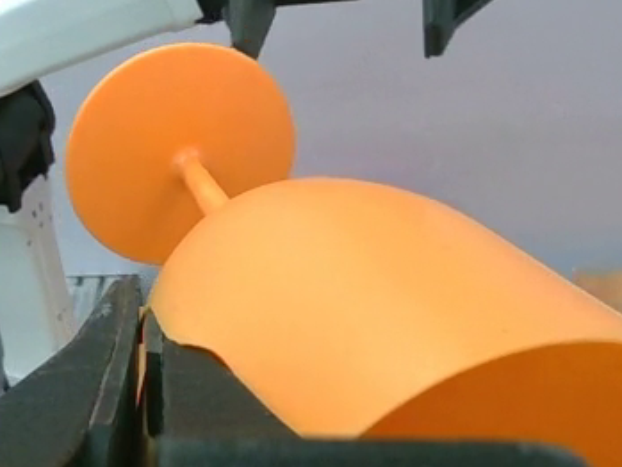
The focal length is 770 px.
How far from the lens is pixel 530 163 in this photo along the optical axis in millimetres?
947

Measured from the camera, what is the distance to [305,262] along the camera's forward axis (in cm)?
12.1

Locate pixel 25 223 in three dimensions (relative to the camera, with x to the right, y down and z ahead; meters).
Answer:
(-0.215, -0.007, 0.553)

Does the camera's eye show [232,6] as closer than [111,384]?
No

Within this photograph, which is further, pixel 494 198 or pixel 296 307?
pixel 494 198

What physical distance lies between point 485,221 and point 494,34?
0.796 ft

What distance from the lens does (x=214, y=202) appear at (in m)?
0.22

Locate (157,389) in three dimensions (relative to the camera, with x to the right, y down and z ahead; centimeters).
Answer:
(-1.9, 1.9, 9.2)

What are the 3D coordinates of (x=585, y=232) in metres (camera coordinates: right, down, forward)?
(0.330, -0.003, 1.010)

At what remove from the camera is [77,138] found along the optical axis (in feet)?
0.72

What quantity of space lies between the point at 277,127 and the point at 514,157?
0.74 metres

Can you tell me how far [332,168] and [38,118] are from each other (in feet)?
1.46

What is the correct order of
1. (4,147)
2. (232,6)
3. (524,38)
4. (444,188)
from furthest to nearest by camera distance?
(444,188) > (524,38) > (4,147) > (232,6)

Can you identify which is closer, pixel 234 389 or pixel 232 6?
pixel 234 389

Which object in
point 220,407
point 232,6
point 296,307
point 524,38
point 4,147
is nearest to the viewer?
point 220,407

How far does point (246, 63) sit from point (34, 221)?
0.39 m

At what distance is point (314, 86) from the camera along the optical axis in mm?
864

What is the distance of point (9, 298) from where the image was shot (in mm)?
595

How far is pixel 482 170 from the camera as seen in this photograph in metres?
0.94

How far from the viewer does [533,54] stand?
867 millimetres

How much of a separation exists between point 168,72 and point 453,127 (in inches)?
28.40

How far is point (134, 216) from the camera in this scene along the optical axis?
0.770 ft

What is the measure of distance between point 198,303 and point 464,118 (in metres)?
0.82
